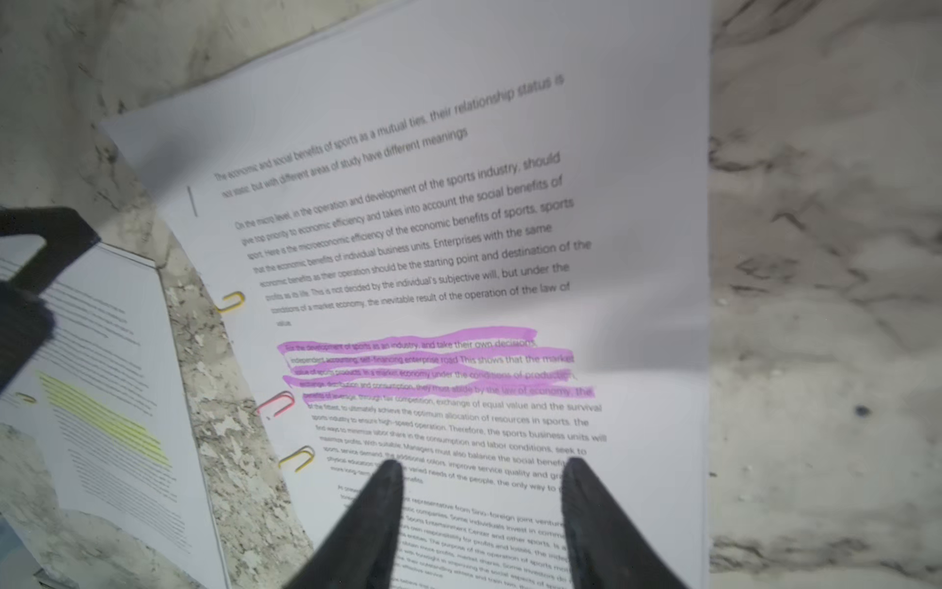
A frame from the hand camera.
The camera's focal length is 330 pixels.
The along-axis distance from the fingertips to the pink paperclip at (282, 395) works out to 71 millimetres.
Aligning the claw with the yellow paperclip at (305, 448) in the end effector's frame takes 95 millimetres to the left and 67 millimetres down.
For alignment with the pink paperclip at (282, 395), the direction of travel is left.
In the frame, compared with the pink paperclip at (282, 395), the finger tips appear lower.
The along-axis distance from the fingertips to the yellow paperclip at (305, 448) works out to 65 millimetres.
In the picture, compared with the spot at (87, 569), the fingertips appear higher.
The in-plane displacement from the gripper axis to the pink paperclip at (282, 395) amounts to 103 millimetres to the left and 36 millimetres down.
